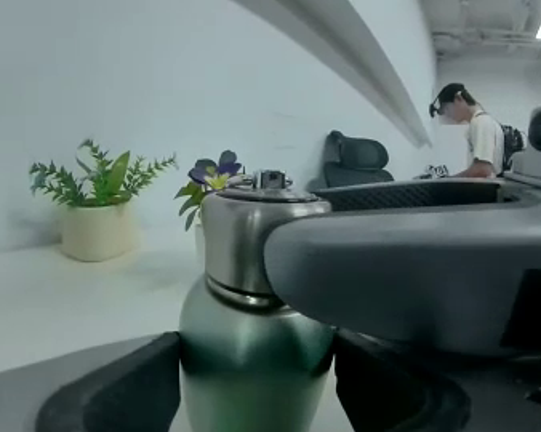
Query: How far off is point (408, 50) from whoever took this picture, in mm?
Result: It's 1305mm away.
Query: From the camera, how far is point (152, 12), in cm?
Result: Its depth is about 36.2cm.
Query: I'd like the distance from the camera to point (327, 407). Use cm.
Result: The depth is 13.8cm.
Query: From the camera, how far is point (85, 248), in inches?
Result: Point (85, 248) sits about 11.2in away.
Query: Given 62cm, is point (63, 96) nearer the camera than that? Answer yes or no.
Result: Yes
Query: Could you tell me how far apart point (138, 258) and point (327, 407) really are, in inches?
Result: Best guess: 12.1in.
